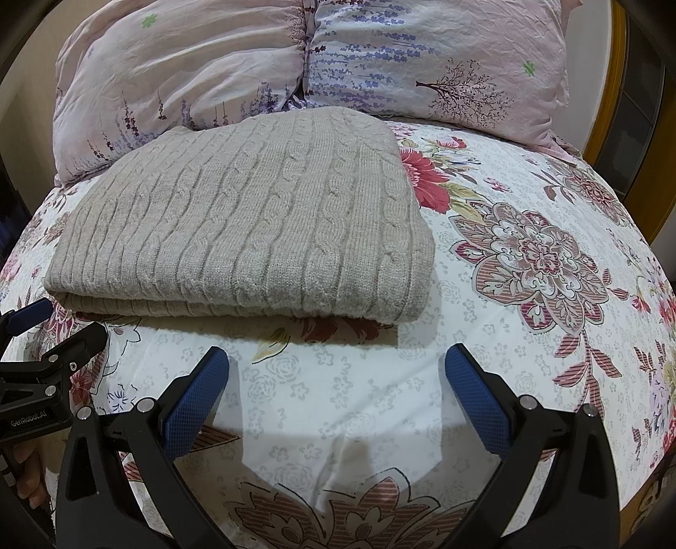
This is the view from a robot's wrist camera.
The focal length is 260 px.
**From where this photo was taken, how far away is pixel (549, 287)?**
13.3 centimeters

**How far from the camera would you say pixel (413, 426) is?**
9.1 centimeters

**Could you work out the distance between pixel (413, 426) and pixel (476, 213)?**
16.2 centimeters

**closer one? pixel (336, 134) / pixel (299, 71)**
pixel (336, 134)

**Estimate the distance that separates pixel (336, 134) and pixel (534, 317).**
17.4 centimeters

**What's the z-distance of pixel (476, 213) from the camera?**
18.0 centimeters

